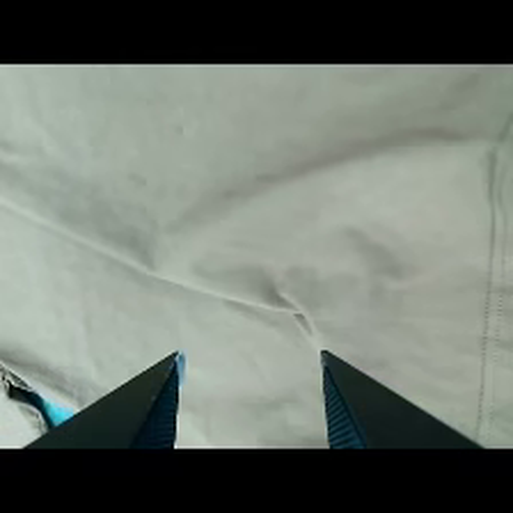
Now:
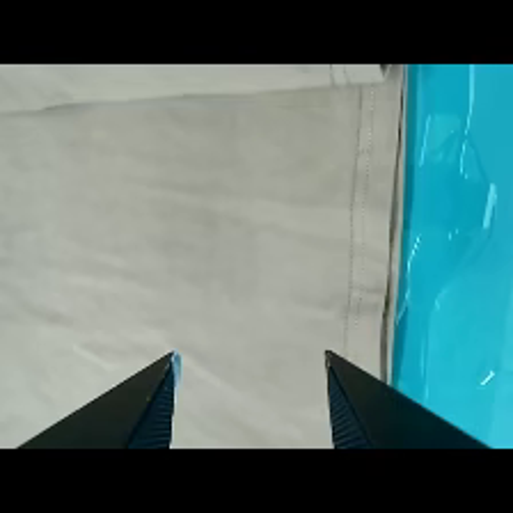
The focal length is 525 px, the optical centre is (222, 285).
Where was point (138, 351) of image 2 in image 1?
[268, 382]
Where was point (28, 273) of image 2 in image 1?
[171, 291]
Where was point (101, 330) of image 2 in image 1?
[234, 356]
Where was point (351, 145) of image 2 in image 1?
out of view
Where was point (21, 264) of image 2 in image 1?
[166, 282]
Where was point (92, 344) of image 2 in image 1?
[223, 367]
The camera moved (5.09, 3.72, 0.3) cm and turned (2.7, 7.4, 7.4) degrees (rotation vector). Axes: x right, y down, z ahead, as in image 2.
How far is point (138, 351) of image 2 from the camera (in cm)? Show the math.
Match in image 1: (268, 382)
Lens distortion: small
Corrected for the turn = (268, 382) rotated by (-2.7, -7.4, -7.4) degrees = (214, 405)
Parallax in x = 214 - 138 = 76 px
Pixels from centre = 214 - 222 = -8 px
Depth = (focal length × move right - pixels from centre × move ahead) / parallax = (525 × 5.09 - (-8) × 0.3) / 76 = (2672.25 - (-2.4)) / 76 = 2674.65 / 76 = 35.2 cm
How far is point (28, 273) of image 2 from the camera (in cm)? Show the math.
Match in image 1: (171, 291)
Lens distortion: small
Corrected for the turn = (171, 291) rotated by (-2.7, -7.4, -7.4) degrees = (104, 327)
Parallax in x = 104 - 28 = 76 px
Pixels from centre = 104 - 222 = -118 px
Depth = (focal length × move right - pixels from centre × move ahead) / parallax = (525 × 5.09 - (-118) × 0.3) / 76 = (2672.25 - (-35.4)) / 76 = 2707.65 / 76 = 35.6 cm
